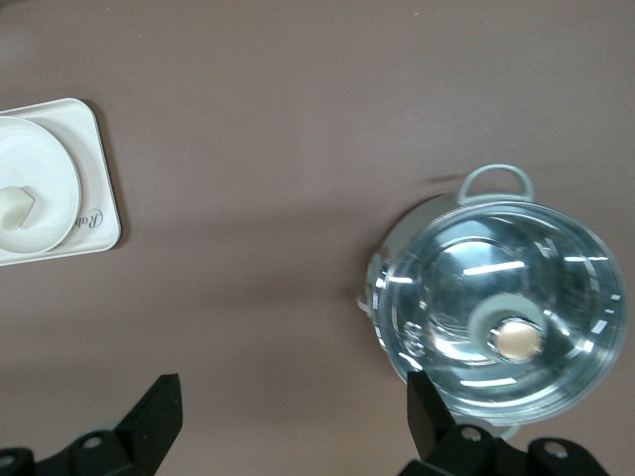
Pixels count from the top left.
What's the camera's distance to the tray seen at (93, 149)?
Approx. 0.547 meters
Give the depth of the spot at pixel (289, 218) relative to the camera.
Approx. 0.532 meters
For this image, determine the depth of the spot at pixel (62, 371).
Approx. 0.619 meters
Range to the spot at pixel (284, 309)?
Approx. 0.555 meters
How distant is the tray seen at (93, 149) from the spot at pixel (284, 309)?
Approx. 0.358 meters
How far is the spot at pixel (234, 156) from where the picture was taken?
Approx. 0.527 meters
